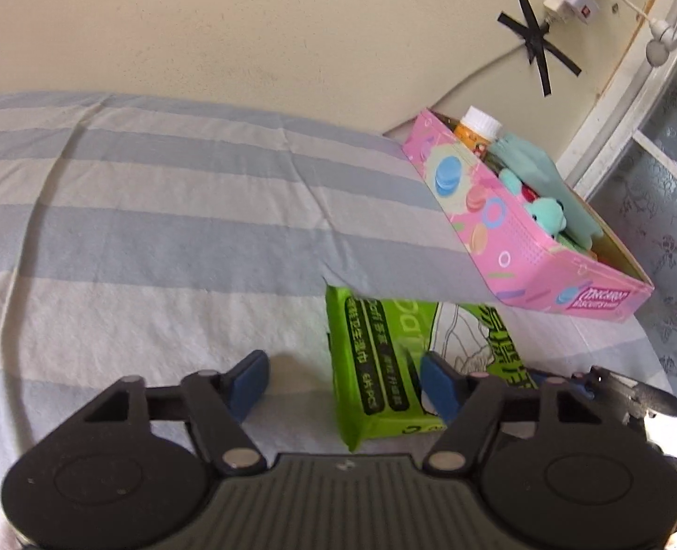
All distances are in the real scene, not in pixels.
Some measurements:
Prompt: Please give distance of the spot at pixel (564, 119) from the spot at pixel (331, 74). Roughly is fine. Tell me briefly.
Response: The distance is about 49cm.

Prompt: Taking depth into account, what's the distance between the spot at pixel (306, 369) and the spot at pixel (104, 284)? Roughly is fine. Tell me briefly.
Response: roughly 12cm

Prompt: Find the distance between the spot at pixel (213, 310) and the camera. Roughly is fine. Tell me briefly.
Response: Around 17cm.

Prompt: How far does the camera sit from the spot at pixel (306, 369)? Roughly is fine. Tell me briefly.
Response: Depth: 17cm.

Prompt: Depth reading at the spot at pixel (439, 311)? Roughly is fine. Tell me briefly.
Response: It's 20cm away.

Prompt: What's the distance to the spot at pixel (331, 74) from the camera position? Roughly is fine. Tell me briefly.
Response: Looks like 40cm.

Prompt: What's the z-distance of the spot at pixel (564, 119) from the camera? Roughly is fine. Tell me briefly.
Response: 54cm or so.

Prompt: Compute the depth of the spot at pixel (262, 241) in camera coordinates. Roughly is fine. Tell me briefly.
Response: 22cm, roughly.

